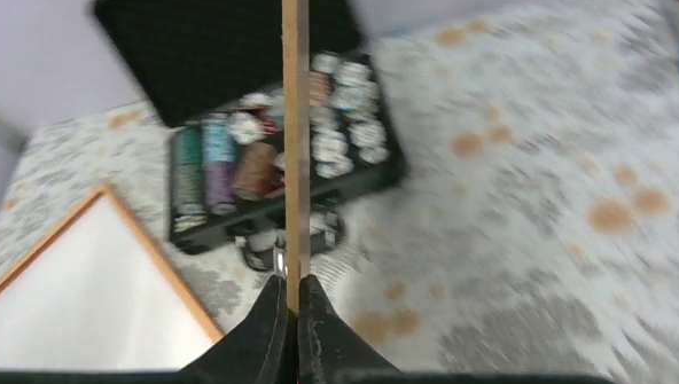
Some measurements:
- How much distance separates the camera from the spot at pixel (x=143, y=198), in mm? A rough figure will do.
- ~779 mm
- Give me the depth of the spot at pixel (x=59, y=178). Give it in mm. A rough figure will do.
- ~885 mm
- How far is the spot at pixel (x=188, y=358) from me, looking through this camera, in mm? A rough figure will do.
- ~601 mm
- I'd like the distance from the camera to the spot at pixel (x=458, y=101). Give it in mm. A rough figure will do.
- ~683 mm
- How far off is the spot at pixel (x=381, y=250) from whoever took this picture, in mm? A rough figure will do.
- ~600 mm
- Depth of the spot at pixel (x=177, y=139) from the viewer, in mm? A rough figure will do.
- ~733 mm
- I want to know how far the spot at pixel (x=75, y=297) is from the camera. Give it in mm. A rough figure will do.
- ~714 mm
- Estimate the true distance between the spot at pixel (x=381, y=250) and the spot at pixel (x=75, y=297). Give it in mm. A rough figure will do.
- ~475 mm
